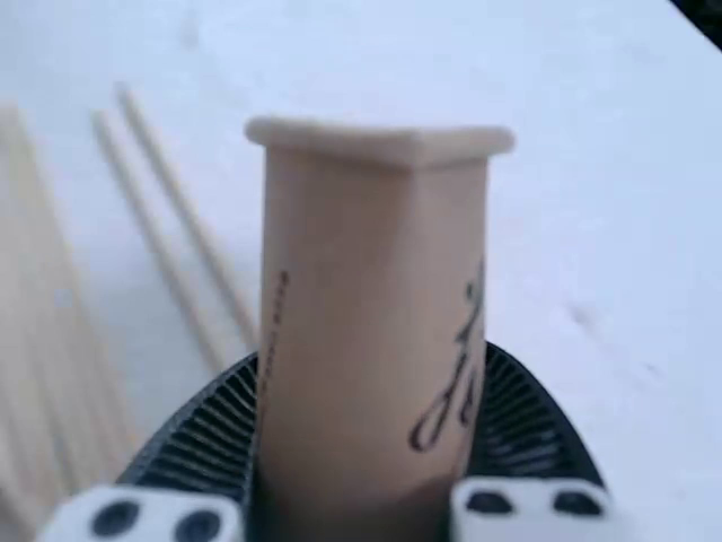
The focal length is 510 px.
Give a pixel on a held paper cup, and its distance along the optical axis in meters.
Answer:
(378, 226), 0.074 meters

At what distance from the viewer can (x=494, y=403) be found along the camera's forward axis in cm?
9.8

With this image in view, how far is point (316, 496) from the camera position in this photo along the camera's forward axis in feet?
0.274

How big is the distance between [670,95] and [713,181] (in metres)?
0.054

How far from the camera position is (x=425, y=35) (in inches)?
10.42

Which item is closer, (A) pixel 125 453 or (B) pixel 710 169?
(A) pixel 125 453

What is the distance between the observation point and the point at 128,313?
0.192 m

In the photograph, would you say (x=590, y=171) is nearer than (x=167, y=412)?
No

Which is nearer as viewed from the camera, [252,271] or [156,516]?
[156,516]

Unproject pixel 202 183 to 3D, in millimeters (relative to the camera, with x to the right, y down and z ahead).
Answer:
(-64, -34, 216)

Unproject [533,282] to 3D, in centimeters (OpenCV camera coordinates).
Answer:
(7.6, 0.8, 22.0)

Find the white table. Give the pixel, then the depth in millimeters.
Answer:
(587,136), 256 millimeters

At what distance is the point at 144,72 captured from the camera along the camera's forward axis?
23.3 cm

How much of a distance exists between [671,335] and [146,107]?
247mm

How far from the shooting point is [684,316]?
222 millimetres

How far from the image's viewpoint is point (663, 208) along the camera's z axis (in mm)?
245

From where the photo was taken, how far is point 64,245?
0.195m

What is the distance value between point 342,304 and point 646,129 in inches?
9.97

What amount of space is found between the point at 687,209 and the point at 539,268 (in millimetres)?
88
